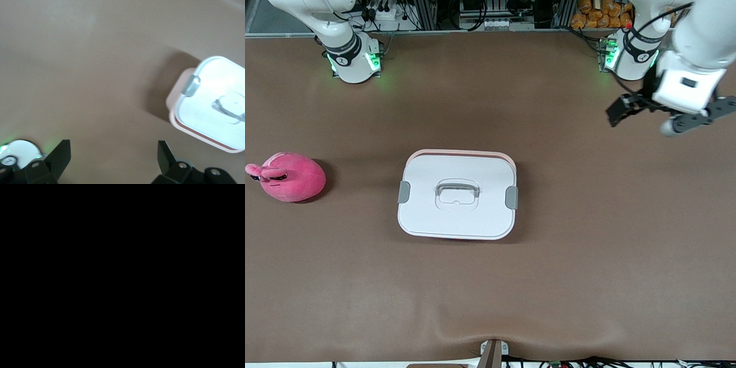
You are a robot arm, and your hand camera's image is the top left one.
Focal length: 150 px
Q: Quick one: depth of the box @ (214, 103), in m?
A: 0.461 m
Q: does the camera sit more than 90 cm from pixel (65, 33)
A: No
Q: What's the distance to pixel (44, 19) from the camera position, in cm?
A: 50.5 cm
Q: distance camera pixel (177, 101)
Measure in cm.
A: 48.0 cm
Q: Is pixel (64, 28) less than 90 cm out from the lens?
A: Yes
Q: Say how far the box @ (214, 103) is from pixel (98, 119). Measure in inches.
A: 16.6 in
